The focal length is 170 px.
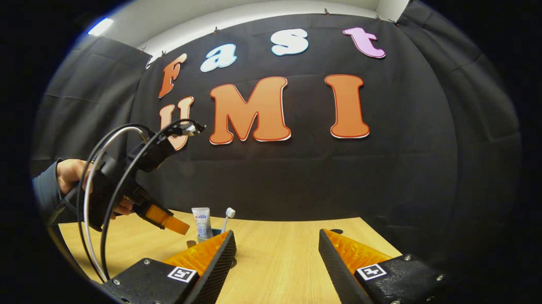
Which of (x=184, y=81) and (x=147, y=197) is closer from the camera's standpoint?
(x=147, y=197)

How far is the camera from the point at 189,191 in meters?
0.783

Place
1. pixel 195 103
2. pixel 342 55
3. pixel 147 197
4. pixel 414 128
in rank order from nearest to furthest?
pixel 147 197 < pixel 414 128 < pixel 342 55 < pixel 195 103

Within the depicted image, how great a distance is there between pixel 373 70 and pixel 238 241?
0.938 meters

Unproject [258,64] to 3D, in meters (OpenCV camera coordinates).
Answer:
(-0.061, -0.465, 0.680)

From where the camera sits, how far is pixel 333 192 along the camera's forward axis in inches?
24.08

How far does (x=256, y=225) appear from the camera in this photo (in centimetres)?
61.7

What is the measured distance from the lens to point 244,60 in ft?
2.297

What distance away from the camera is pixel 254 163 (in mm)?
687

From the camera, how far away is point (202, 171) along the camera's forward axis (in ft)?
2.476

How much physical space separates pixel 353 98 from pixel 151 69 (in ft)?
4.658

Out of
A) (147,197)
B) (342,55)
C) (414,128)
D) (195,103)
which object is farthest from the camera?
(195,103)

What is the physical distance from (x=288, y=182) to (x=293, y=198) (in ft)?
0.263

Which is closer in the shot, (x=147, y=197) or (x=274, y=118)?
(x=147, y=197)

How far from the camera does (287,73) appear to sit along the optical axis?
646mm

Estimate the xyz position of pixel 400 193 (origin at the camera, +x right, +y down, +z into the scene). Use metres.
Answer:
(0.550, 0.192, 0.528)

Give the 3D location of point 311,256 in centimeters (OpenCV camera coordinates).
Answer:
(10.8, 32.0, 35.6)

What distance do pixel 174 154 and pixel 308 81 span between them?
783 mm

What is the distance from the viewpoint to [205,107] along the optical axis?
2.449ft

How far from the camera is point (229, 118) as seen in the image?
0.707 m

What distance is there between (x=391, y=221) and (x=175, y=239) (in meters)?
0.879

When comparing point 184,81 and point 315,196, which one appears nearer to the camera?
point 315,196

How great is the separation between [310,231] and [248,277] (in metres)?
0.332
